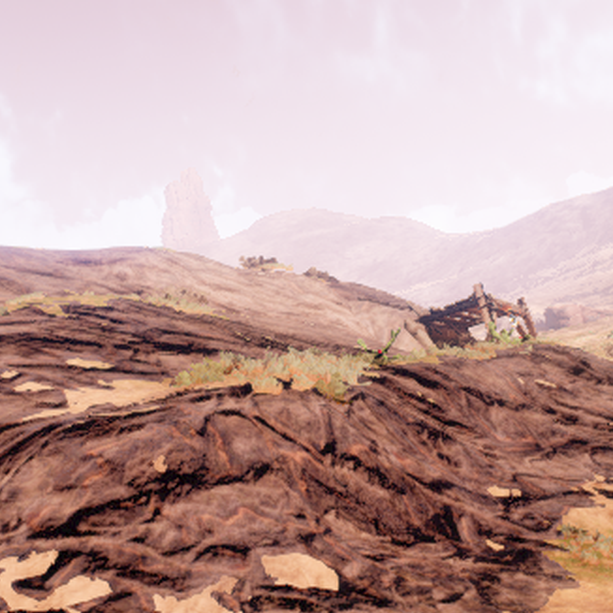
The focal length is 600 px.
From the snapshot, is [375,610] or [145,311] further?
[145,311]

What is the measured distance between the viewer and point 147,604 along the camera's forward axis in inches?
138

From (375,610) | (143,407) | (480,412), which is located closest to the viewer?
(375,610)

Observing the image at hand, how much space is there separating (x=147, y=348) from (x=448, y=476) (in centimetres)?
458

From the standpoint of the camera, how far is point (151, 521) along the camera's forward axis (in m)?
4.16

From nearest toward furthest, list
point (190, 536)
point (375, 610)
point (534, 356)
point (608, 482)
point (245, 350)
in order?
point (375, 610) → point (190, 536) → point (608, 482) → point (245, 350) → point (534, 356)

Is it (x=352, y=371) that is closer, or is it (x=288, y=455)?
(x=288, y=455)

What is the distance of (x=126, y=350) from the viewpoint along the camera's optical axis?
324 inches

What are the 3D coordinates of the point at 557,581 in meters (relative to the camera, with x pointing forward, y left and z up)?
(4.38, -1.72, -1.88)

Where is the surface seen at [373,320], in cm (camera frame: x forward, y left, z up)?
(1852, -201, -39)

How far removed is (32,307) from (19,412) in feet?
13.5

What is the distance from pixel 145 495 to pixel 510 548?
284cm

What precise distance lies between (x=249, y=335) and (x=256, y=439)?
19.4 ft

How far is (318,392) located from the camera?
604 centimetres

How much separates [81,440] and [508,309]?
1700 cm

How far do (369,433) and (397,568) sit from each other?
5.08ft

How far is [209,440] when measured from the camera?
4.83m

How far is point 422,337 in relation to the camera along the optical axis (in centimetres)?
1869

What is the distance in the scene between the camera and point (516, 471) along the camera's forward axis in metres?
6.36

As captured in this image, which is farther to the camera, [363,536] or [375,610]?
[363,536]

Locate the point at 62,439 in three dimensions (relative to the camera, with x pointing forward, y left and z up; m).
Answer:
(4.92, 1.98, -1.06)

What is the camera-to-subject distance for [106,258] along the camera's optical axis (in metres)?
15.1

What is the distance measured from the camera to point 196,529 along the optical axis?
414 cm
